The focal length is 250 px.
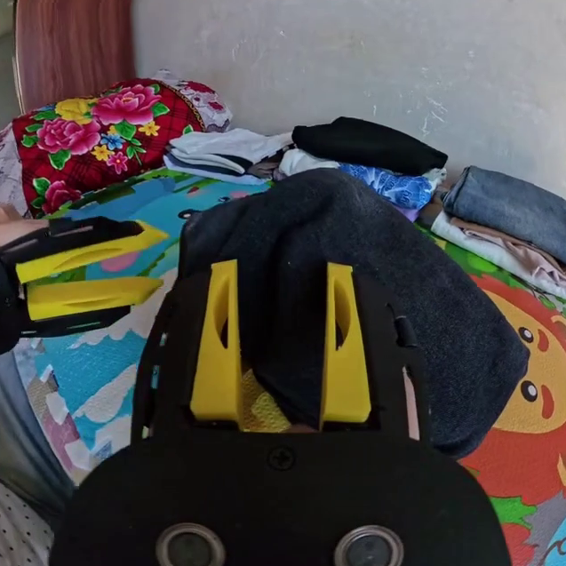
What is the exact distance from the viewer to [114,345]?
304 millimetres

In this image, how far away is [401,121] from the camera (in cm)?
75.3

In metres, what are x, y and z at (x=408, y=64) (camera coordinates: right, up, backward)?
(0.452, 0.763, -0.599)

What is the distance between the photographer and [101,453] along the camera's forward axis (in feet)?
0.649

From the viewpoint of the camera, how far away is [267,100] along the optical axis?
3.185ft

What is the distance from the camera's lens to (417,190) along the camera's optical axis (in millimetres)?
493

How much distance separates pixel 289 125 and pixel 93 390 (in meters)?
1.175

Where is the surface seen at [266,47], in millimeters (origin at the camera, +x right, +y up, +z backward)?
(-75, 1043, -799)

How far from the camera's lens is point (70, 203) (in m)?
0.620

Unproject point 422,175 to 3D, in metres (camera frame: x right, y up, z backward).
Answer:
(0.341, 0.255, -0.512)

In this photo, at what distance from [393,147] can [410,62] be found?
1.497 feet

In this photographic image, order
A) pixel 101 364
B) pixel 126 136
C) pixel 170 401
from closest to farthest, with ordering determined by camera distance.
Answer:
pixel 170 401
pixel 101 364
pixel 126 136

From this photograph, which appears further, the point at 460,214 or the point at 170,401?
the point at 460,214

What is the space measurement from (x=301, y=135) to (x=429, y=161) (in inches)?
14.70

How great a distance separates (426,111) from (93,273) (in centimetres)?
111.8

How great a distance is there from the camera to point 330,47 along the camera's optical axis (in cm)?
69.0

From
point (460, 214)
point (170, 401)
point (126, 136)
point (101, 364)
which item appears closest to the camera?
point (170, 401)

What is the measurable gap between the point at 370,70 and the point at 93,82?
1.630 meters

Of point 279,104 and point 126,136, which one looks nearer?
point 126,136

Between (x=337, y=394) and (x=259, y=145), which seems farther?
(x=259, y=145)

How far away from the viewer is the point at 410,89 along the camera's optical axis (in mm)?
659

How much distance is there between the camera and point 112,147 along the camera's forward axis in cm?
70.7

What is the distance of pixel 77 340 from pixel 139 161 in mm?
760
